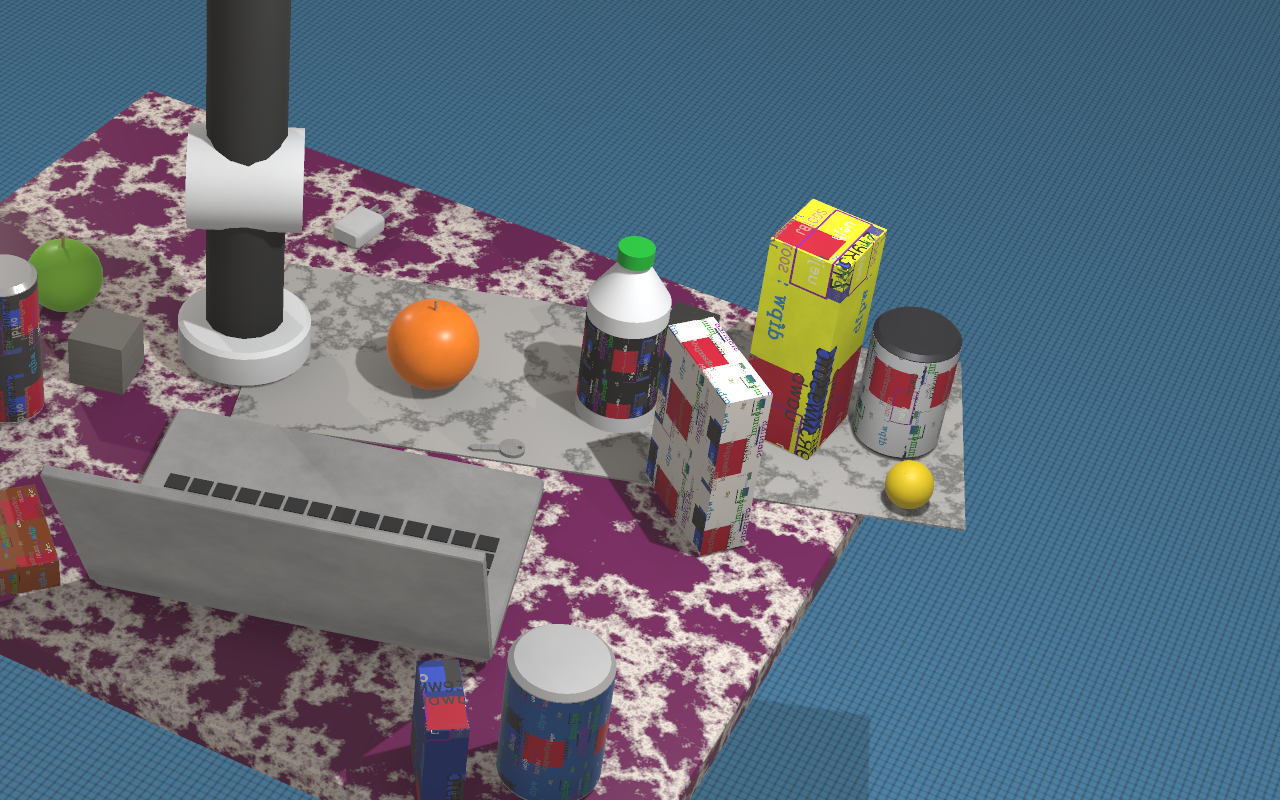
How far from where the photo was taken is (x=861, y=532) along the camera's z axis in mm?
3131

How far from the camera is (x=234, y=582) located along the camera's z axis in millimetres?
1669

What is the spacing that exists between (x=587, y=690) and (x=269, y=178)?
52.2cm

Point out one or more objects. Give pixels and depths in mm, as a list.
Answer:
- can [906, 382]: 1897 mm
- block [106, 350]: 1879 mm

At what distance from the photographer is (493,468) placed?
1.89 meters

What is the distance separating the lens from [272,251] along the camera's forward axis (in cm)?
187.9

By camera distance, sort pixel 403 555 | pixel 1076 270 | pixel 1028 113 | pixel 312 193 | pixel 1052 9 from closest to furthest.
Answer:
pixel 403 555
pixel 312 193
pixel 1076 270
pixel 1028 113
pixel 1052 9

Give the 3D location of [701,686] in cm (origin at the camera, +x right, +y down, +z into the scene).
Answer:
(4.5, 21.1, 172.0)

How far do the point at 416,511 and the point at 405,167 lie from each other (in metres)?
1.94

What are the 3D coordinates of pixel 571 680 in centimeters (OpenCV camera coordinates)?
(-4.6, 18.7, 155.6)

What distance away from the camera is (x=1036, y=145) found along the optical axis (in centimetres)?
396.5

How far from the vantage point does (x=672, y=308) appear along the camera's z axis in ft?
6.65

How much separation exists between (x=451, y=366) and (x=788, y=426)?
0.926 feet

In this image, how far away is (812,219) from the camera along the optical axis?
1864 millimetres

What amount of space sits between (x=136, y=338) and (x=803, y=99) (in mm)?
2249

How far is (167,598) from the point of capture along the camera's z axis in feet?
5.66

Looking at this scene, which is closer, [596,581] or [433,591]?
[433,591]

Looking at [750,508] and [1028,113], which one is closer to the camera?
[750,508]
